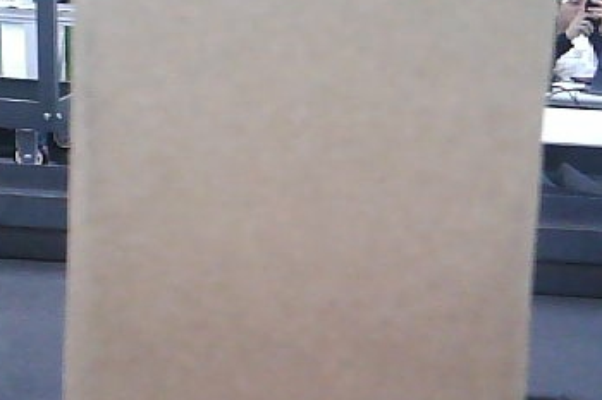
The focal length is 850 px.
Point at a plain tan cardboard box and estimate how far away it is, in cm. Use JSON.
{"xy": [313, 54], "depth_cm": 8.9}
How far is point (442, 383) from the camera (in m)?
0.09
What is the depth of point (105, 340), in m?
0.09
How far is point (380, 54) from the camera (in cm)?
8.9
